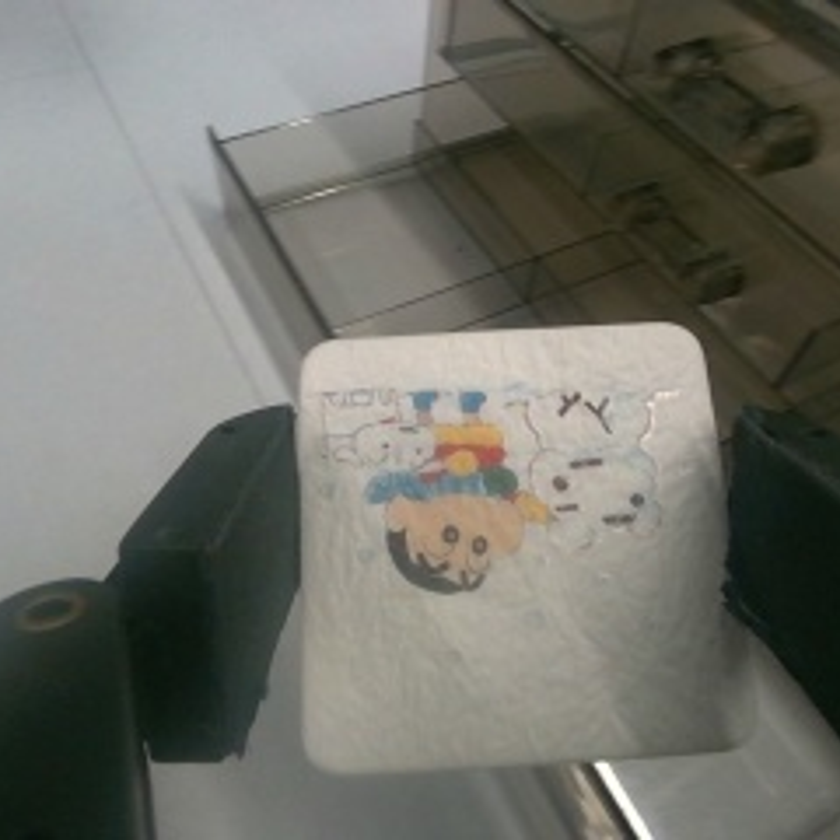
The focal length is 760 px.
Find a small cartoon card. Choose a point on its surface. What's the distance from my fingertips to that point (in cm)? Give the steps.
Where the fingertips would meet: at (507, 462), depth: about 11.2 cm
Small cartoon card: at (523, 638), depth: about 8.3 cm
Ahead = object depth - fingertip depth = 8.3 - 11.2 = -2.9 cm
Right of the fingertips: about 0.0 cm
Down from the fingertips: about 1.8 cm
Total distance = sqrt(ahead^2 + right^2 + down^2) = sqrt((-2.9)^2 + 0.0^2 + 1.8^2) = 3.4 cm
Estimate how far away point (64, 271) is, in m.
0.220
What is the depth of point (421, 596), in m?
0.084
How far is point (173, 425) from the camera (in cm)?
19.1
